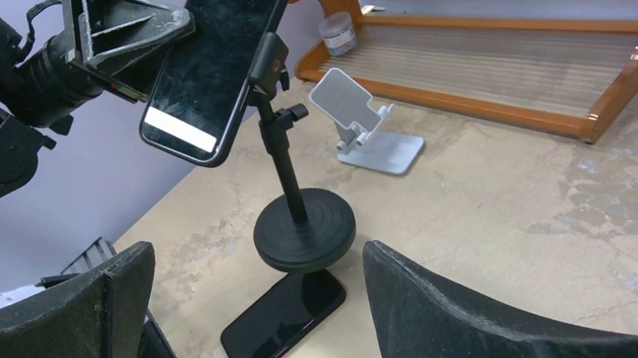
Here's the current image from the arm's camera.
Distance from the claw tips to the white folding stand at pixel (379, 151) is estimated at 443 mm.
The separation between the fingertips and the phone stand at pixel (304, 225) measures 274 mm.
